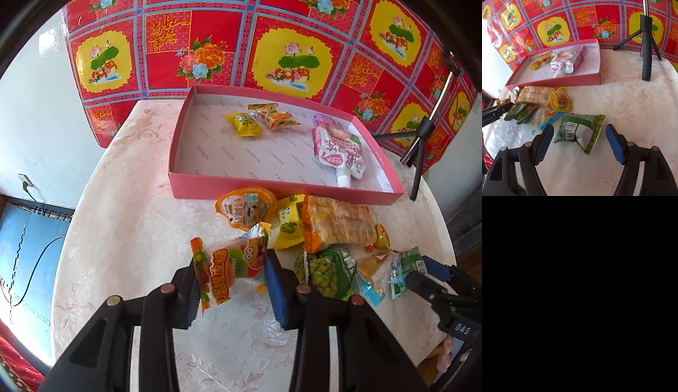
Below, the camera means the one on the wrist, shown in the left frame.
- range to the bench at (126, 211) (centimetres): 13.5
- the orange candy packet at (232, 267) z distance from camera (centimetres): 10.4
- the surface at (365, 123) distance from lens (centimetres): 25.0
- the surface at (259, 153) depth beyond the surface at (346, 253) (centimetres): 7.7
